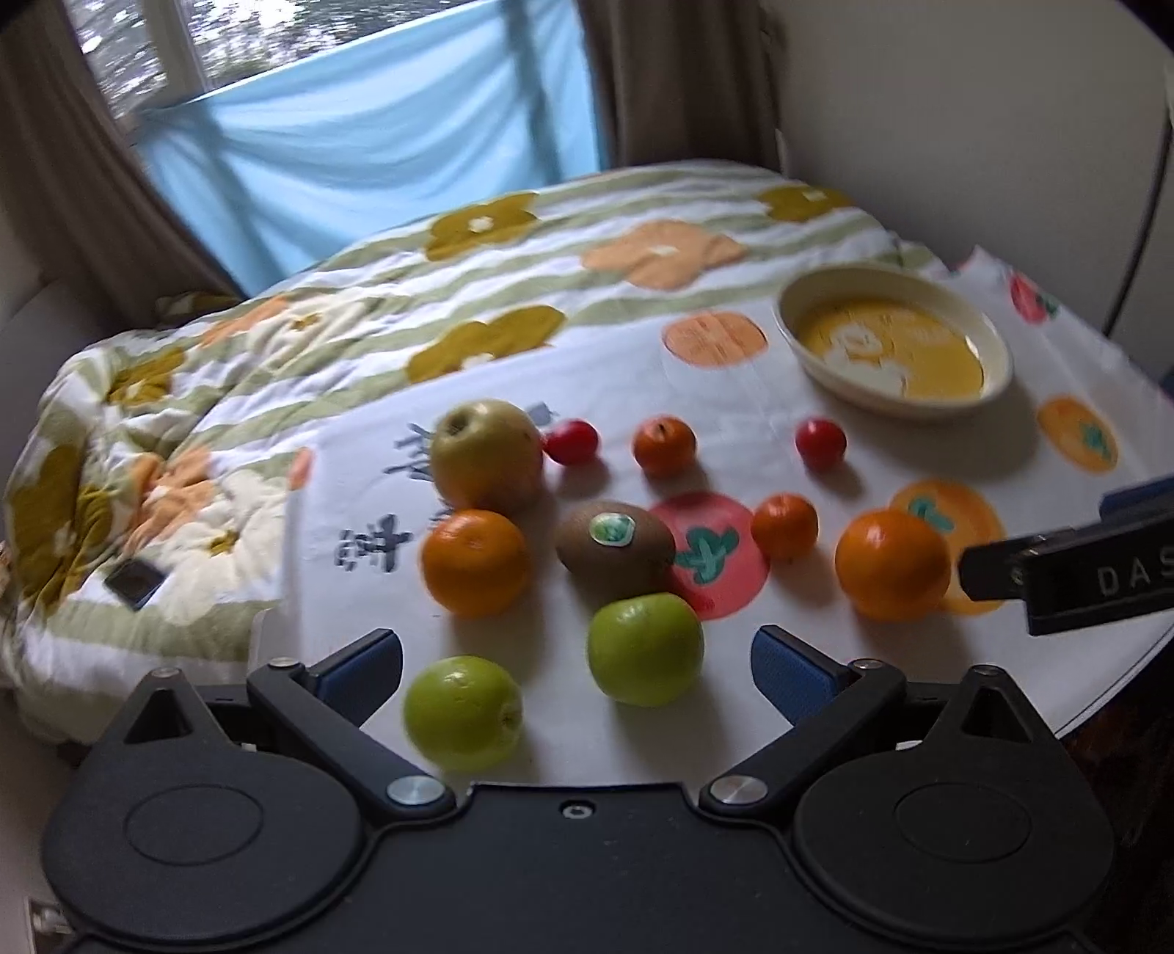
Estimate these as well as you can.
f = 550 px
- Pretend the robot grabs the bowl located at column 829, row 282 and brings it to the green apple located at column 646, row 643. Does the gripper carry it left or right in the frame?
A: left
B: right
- A
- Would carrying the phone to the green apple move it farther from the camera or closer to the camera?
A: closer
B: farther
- A
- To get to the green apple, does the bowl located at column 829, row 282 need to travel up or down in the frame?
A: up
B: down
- B
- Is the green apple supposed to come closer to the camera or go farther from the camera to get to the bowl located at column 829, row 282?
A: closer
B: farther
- B
